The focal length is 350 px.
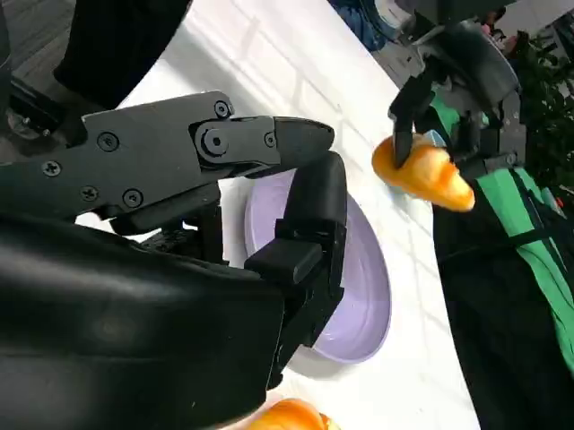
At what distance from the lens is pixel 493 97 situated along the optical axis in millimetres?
245

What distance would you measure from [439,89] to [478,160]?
68mm

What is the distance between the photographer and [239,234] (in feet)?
0.949

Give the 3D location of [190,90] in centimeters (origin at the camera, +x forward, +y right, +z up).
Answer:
(33.6, -9.3, 11.9)

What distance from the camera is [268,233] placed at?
30.2cm

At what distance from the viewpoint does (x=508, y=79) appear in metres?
0.243

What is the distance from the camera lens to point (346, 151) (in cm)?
49.5

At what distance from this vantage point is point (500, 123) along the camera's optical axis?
0.251 m

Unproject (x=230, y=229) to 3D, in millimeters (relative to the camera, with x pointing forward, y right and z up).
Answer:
(283, -46, -13)

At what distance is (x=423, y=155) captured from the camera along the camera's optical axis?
29.1cm

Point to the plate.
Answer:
(364,296)

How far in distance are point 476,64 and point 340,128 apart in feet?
0.911

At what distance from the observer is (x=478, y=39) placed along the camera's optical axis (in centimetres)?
24.5
